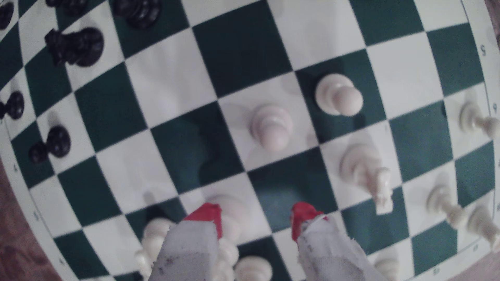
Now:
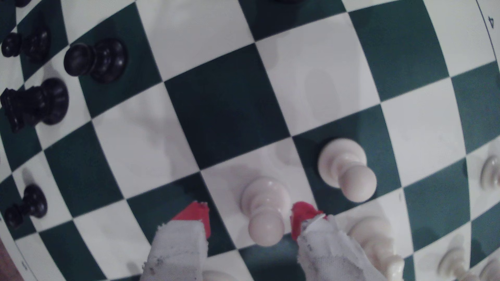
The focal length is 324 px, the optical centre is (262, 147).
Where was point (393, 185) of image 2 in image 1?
[379, 117]
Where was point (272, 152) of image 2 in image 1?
[278, 84]
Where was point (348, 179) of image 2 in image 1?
[339, 97]
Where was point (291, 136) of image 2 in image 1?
[294, 70]
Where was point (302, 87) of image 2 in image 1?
[302, 32]
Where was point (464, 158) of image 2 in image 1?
[442, 100]
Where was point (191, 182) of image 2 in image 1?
[210, 109]
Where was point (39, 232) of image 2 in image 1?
[57, 174]
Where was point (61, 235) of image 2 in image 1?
[82, 172]
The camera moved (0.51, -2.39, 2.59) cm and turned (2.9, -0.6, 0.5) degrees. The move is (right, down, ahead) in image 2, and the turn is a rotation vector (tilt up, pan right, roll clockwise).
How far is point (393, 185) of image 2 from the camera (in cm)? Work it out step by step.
In image 1: (379, 117)
Lens distortion: too large to triangulate
Depth by eye ≈ 12.3 cm
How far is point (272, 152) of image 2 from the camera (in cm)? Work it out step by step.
In image 1: (278, 84)
Lens distortion: small
Corrected for the turn = (278, 84) rotated by (-2.9, 0.6, -0.5) degrees = (281, 101)
Disparity in y = 101 - 152 = -51 px
Pixels from centre = 101 - 147 = -46 px
Depth = (focal length × move down - pixels from centre × move ahead) / disparity = (324 × (-2.39) - (-46) × 2.59) / (-51) = (-774.36 - (-119.14)) / (-51) = -655.22 / (-51) = 12.8 cm
